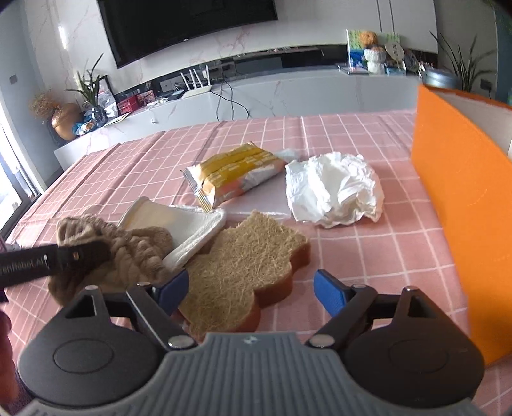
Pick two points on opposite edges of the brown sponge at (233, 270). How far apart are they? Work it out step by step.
Physical span ≈ 6.8 cm
Edges: (210, 249), (269, 305)
Span in the image = √((269 - 210)² + (305 - 249)²) = 81 px
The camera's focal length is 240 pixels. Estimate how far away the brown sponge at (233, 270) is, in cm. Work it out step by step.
Distance = focal length · physical span / span in the image = 240 · 6.8 / 81 = 20.1 cm
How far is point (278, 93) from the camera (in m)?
1.307
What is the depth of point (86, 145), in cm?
169.0
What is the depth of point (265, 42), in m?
1.287
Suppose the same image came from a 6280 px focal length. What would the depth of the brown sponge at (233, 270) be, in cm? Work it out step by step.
Distance = focal length · physical span / span in the image = 6280 · 6.8 / 81 = 527.2 cm
